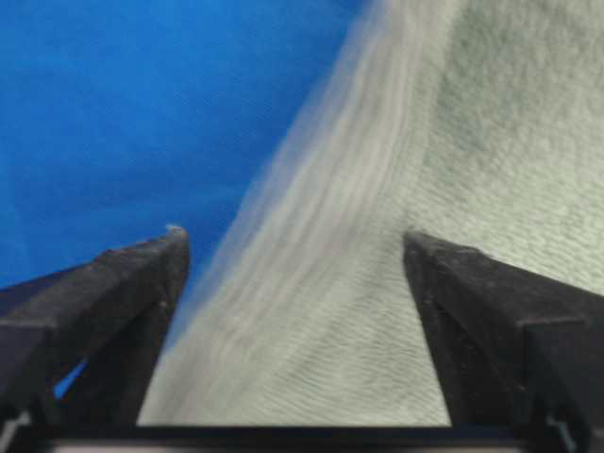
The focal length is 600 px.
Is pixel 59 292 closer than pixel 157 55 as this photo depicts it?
Yes

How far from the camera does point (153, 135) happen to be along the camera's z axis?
17.8 cm

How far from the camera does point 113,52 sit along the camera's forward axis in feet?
0.557

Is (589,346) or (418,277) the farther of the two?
(418,277)

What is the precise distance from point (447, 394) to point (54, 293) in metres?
0.084

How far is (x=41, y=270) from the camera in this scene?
0.200 m

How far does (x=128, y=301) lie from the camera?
0.122 m

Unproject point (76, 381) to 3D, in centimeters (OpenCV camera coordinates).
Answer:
(-4.6, 3.4, 13.0)

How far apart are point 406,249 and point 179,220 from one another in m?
0.071

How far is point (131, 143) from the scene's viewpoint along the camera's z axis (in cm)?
18.0

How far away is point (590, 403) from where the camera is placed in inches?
3.44

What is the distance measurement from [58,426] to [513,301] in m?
0.079

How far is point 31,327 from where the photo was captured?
0.093m

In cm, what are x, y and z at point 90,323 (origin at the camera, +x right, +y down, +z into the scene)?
(-3.5, 1.7, 10.4)

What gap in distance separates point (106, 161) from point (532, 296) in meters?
0.130

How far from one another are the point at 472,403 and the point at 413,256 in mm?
41

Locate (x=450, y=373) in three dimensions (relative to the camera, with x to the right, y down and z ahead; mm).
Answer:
(35, 33, 131)

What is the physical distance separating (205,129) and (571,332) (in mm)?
116

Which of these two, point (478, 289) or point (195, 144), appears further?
point (195, 144)

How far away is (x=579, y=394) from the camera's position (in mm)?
88

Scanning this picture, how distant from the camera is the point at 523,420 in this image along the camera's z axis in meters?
0.095
